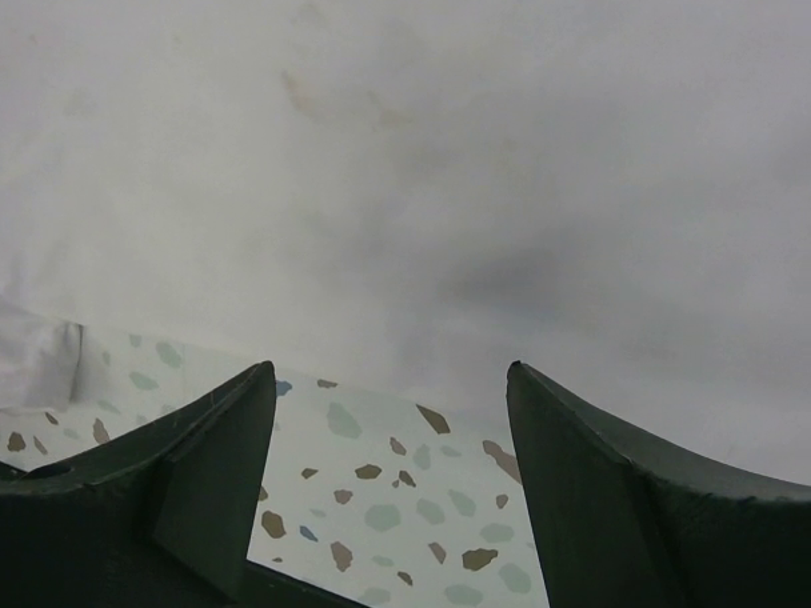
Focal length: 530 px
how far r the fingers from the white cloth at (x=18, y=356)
9.9 inches.
